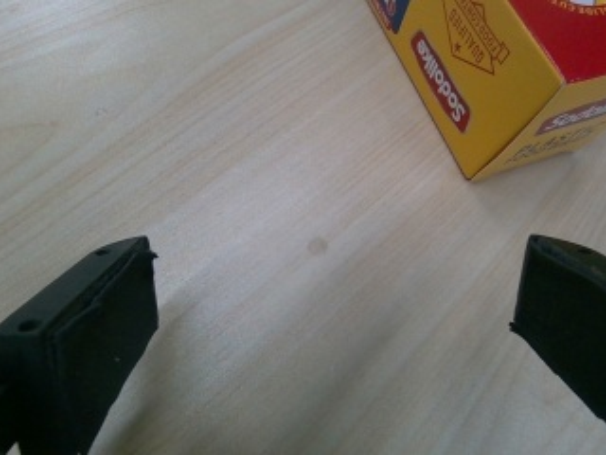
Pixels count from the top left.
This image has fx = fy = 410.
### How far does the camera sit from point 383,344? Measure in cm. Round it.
approximately 13 cm

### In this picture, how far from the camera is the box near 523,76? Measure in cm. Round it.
approximately 12 cm

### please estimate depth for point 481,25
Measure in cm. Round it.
approximately 13 cm

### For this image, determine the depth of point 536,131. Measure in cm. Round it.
approximately 13 cm

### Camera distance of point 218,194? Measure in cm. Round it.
approximately 13 cm

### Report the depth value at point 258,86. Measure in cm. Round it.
approximately 15 cm

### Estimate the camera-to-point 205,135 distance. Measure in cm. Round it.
approximately 14 cm

